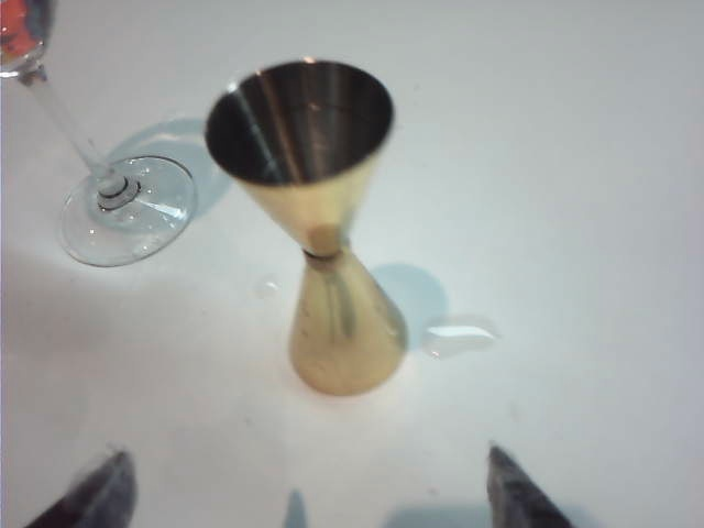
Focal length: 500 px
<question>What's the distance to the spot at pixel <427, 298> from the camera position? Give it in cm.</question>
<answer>22.5 cm from the camera.</answer>
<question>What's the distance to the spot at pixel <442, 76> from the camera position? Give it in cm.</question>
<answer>30.3 cm from the camera.</answer>
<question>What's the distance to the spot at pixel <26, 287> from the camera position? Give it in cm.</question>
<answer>24.8 cm from the camera.</answer>
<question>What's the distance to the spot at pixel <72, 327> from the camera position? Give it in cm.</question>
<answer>23.4 cm from the camera.</answer>
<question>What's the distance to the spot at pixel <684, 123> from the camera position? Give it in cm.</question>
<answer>26.6 cm from the camera.</answer>
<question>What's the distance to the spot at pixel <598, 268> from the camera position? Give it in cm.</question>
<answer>22.5 cm from the camera.</answer>
